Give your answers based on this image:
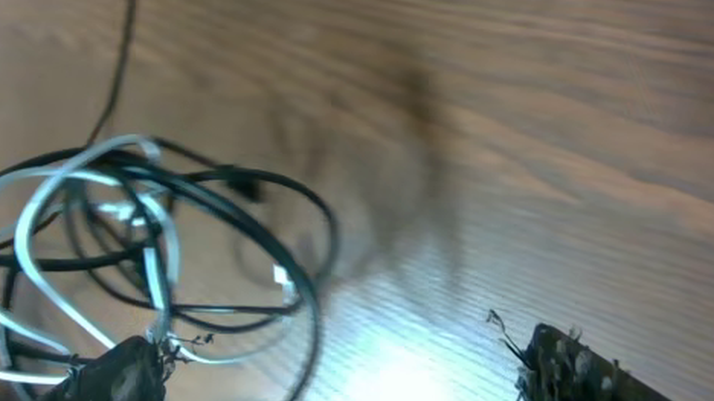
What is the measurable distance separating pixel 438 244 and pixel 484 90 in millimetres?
90

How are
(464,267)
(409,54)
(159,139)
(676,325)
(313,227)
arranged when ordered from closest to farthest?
(676,325) < (464,267) < (409,54) < (313,227) < (159,139)

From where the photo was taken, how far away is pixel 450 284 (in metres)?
0.283

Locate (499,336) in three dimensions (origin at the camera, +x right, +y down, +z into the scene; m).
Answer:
(0.076, 0.073, 0.270)

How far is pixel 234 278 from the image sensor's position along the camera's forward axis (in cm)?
35.5

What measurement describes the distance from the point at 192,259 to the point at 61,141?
20.9 centimetres

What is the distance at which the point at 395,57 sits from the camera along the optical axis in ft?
1.003

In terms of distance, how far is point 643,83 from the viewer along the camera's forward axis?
0.247 meters

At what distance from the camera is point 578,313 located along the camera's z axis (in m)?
0.253

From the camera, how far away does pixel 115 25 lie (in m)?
0.432

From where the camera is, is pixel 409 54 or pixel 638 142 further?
pixel 409 54

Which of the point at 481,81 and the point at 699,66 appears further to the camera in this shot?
the point at 481,81

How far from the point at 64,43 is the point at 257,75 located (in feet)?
0.816

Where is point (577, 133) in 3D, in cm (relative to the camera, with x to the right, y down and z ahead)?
(11.2, -3.4, 25.8)

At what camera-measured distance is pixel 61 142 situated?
461 millimetres

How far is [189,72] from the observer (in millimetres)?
386

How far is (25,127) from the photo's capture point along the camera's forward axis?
49.2cm

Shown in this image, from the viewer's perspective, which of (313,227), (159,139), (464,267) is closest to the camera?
(464,267)

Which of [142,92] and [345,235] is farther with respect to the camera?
[142,92]

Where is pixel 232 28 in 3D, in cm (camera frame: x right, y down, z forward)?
(-9.4, -13.0, 36.8)

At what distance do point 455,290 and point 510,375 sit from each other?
0.052m

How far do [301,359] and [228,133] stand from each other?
0.170m

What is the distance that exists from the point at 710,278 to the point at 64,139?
19.84 inches
